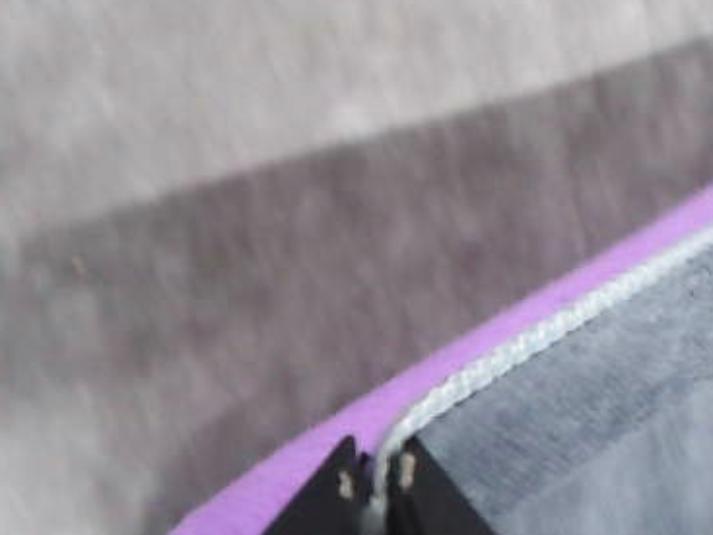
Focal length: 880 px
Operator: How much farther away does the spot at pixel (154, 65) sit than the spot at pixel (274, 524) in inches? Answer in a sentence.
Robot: The range offset of the spot at pixel (154, 65) beyond the spot at pixel (274, 524) is 2.8 in.
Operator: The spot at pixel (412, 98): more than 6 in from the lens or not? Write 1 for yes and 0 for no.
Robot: 1
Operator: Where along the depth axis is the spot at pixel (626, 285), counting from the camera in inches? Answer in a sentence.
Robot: The camera is separated from the spot at pixel (626, 285) by 7.0 in.
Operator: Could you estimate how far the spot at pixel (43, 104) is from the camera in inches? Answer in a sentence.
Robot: Judging by eye, the spot at pixel (43, 104) is 6.2 in from the camera.
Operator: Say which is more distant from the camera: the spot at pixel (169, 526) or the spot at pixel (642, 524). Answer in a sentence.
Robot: Ranking the spot at pixel (169, 526) and the spot at pixel (642, 524) by depth, the farther comes out as the spot at pixel (642, 524).
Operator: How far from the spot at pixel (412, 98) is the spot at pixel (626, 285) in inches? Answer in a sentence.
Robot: Measured point to point, the spot at pixel (626, 285) and the spot at pixel (412, 98) are 2.5 in apart.
